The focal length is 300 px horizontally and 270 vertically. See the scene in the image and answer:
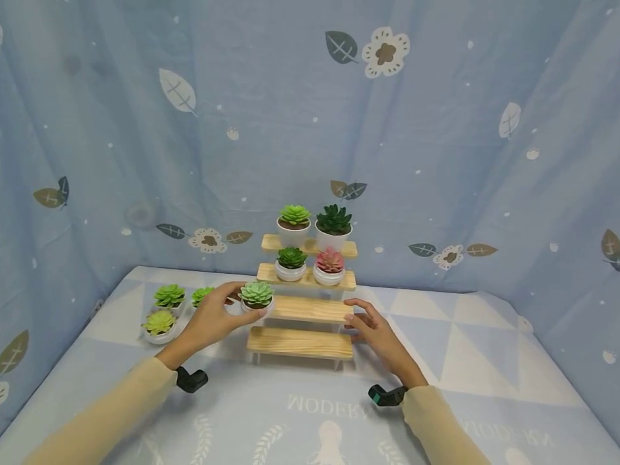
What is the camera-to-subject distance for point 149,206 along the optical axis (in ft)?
2.197

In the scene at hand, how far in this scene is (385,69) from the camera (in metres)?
0.527

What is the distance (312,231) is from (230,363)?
33.4 centimetres

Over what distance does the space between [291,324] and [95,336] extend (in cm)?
40.8

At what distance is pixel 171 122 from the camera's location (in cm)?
55.1

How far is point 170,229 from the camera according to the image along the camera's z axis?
0.711 metres

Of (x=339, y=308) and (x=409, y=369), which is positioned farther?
(x=339, y=308)

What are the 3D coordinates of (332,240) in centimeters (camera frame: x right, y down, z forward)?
(4.5, 1.8, 61.5)

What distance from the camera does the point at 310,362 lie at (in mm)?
612

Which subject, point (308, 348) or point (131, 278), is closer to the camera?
point (308, 348)

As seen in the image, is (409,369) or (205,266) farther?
(205,266)

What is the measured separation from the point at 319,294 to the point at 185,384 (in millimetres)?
400

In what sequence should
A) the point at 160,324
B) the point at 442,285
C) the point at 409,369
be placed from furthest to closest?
the point at 442,285 > the point at 160,324 > the point at 409,369

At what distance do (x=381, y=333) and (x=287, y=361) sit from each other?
0.644 ft

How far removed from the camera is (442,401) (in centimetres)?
47.4

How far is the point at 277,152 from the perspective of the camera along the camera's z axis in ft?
1.976

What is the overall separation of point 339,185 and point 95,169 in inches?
19.38

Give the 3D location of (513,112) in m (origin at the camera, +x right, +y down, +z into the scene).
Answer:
(0.385, -0.251, 0.599)

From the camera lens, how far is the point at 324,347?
0.581 meters

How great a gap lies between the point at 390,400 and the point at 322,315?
188 mm

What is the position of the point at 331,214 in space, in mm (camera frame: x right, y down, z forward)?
(40, -39, 589)

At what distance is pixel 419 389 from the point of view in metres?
0.490

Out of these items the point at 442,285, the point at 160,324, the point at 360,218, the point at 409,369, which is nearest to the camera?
the point at 409,369
